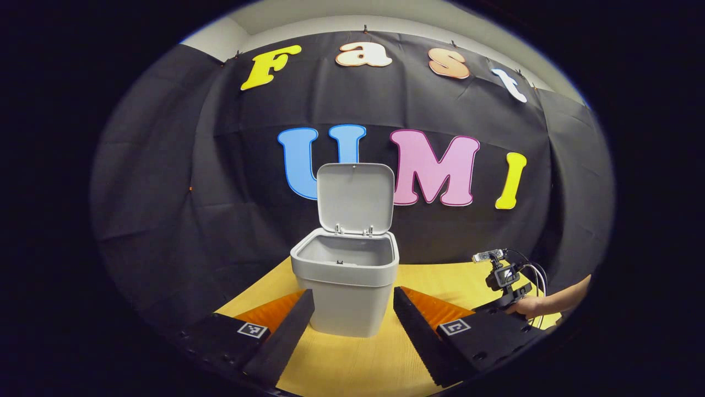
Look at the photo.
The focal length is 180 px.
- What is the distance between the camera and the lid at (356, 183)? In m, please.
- Approximately 0.443 meters
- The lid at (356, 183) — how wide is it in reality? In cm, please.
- Approximately 20.1 centimeters
